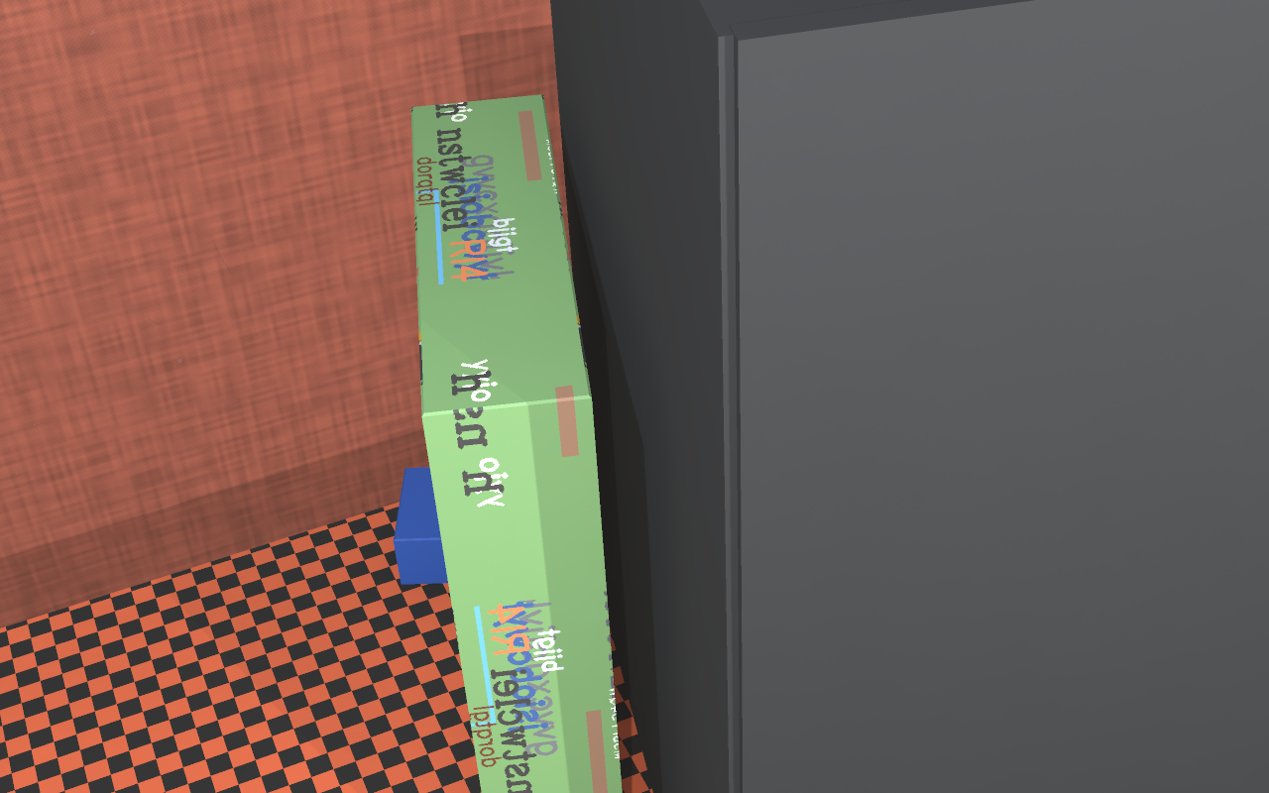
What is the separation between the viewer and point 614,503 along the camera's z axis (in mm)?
740

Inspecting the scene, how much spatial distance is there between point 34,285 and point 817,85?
778 millimetres

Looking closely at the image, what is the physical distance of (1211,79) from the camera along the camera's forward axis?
0.404 meters

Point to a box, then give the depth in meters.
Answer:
(513, 447), 0.543 meters

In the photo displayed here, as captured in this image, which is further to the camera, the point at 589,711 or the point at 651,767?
the point at 651,767

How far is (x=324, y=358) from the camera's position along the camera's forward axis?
3.823 ft

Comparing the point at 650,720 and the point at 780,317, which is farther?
the point at 650,720

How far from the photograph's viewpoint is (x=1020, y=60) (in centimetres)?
39.0

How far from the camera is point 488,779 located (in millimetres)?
643

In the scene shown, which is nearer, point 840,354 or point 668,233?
point 840,354

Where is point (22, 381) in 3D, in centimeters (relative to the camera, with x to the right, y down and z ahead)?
(-38.6, -1.0, 108.0)

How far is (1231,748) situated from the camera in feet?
1.885

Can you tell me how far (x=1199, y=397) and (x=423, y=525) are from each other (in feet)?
1.581

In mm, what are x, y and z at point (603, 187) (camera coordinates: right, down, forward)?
(-11, -74, 608)

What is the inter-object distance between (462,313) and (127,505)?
26.40 inches

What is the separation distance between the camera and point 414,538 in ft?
2.827

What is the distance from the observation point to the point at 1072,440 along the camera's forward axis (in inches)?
18.47

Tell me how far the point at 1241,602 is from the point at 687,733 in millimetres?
200
